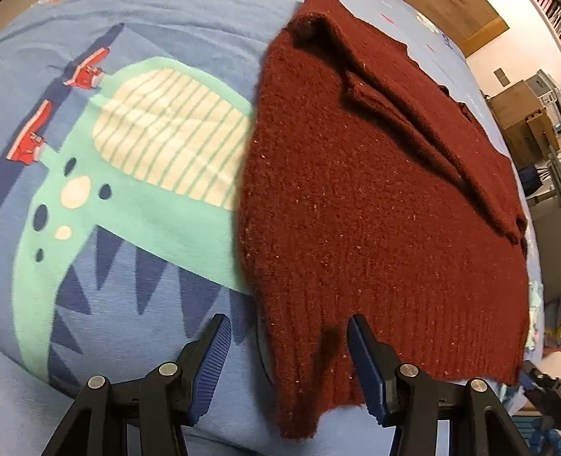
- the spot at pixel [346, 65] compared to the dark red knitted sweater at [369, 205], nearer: dark red knitted sweater at [369, 205]
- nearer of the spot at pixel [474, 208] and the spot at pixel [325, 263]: spot at pixel [325, 263]
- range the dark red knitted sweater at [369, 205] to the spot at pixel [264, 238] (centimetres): 7.2
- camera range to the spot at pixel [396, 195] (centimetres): 16.7
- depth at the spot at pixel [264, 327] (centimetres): 11.7
